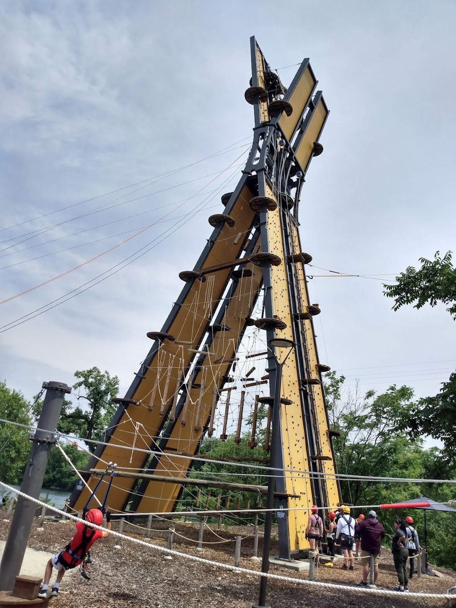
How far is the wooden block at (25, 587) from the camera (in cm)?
407.4
